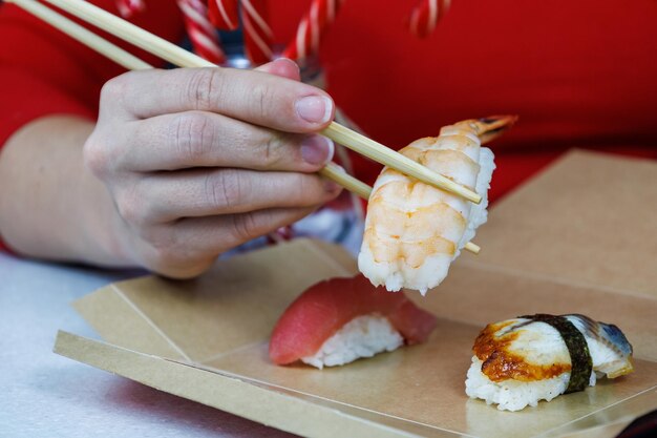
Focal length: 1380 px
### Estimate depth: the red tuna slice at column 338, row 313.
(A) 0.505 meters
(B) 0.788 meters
A

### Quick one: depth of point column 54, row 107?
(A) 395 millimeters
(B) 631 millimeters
B

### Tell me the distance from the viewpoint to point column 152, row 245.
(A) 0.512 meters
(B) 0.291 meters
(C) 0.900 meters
A

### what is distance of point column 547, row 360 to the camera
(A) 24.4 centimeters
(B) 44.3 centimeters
B

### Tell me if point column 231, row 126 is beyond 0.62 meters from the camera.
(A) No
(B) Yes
A

